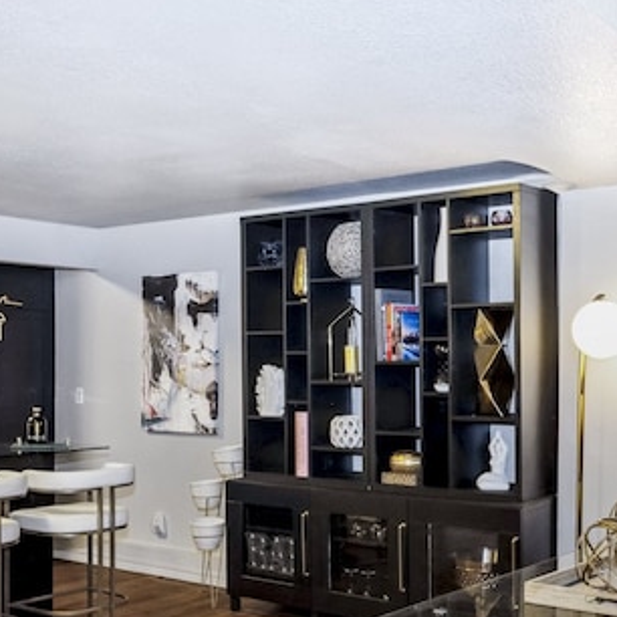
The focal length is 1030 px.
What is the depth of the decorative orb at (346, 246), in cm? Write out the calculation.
Edge pixels: (343, 221), (343, 279)
Real size ≈ 29.6 cm
Apparent size = 279 - 221 = 58 px
Distance = focal length * real size / apparent size = 1030 * 29.6 / 58 = 525.7 cm
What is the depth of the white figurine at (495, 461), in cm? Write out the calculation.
Edge pixels: (493, 431), (493, 491)
Real size ≈ 28.8 cm
Apparent size = 491 - 431 = 60 px
Distance = focal length * real size / apparent size = 1030 * 28.8 / 60 = 494.4 cm
